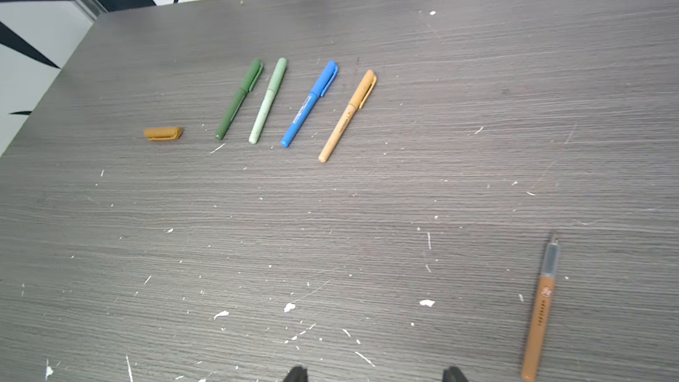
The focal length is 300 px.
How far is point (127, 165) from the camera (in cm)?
43.3
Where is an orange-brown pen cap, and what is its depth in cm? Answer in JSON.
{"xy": [157, 134], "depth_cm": 43.4}
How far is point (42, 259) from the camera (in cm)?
39.3
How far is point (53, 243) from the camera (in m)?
0.400
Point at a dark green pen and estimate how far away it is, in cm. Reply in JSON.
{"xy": [255, 71], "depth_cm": 44.8}
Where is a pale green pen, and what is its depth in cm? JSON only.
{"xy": [281, 62], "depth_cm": 43.9}
